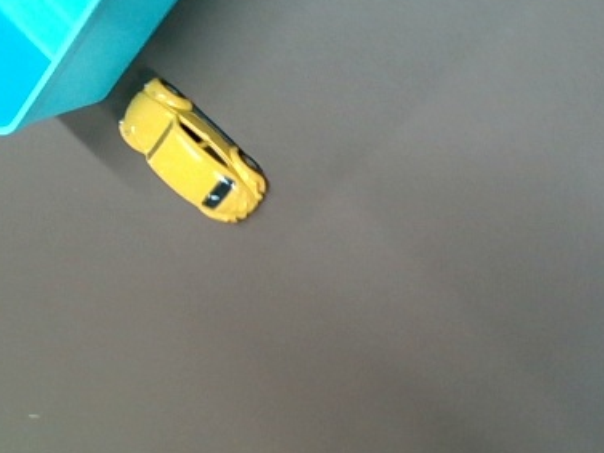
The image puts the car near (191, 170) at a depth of 15.8 inches.
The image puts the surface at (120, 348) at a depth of 19.2 inches.
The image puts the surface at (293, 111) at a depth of 16.2 inches.
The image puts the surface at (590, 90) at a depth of 14.4 inches.
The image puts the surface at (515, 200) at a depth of 15.4 inches.
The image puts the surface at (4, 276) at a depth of 19.6 inches.
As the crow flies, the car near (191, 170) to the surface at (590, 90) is 9.6 inches.
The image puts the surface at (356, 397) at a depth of 17.7 inches.
